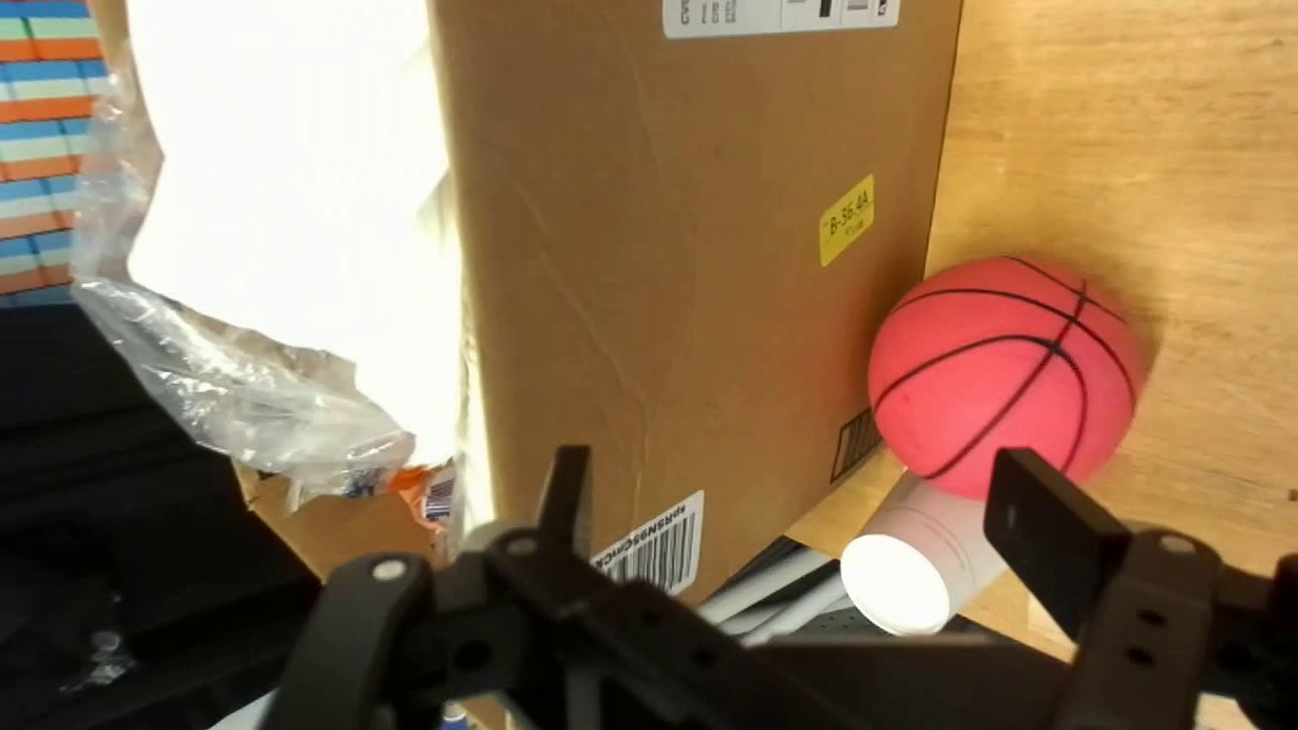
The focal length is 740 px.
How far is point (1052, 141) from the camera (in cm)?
36.8
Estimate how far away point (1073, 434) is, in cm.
33.1
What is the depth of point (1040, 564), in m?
0.141
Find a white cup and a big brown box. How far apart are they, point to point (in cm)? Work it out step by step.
White cup: at (928, 558), depth: about 36.7 cm
Big brown box: at (649, 253), depth: about 25.7 cm
Difference across the image: about 19.1 cm
Depth difference = 36.7 - 25.7 = 11.0 cm
Straight-line distance = sqrt(difference across the image^2 + depth difference^2) = sqrt(19.1^2 + 11.0^2) = 22.0 cm
